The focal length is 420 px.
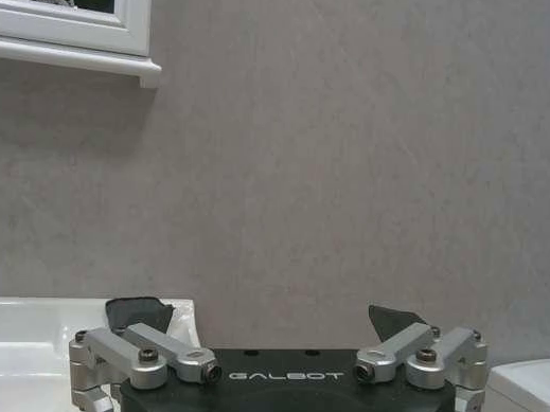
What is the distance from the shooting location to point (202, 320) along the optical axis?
2.476 feet

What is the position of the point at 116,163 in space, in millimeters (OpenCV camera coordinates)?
(-268, -72, 683)

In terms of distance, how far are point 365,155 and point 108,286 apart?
21.12 inches

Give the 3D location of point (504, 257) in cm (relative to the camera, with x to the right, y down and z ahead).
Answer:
(51.2, 11.6, 94.6)

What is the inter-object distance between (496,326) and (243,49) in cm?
81.9

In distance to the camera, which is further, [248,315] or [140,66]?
[248,315]

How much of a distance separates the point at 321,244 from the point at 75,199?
17.87 inches

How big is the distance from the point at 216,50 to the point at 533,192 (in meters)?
0.754

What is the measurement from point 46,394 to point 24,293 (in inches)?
7.23

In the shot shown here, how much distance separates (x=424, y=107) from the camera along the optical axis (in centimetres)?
85.0

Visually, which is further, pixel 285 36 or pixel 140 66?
pixel 285 36

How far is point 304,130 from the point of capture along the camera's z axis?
2.562 feet

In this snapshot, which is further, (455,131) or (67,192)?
(455,131)

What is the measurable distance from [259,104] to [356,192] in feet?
0.840

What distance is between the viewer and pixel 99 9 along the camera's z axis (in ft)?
1.976

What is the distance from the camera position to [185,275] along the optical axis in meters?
0.738

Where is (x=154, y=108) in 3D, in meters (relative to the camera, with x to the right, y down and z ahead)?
(-0.206, -0.166, 0.695)

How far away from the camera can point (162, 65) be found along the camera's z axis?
694mm

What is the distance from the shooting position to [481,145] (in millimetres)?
898

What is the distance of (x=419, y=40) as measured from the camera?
32.66 inches

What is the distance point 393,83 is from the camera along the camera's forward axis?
82.4 centimetres
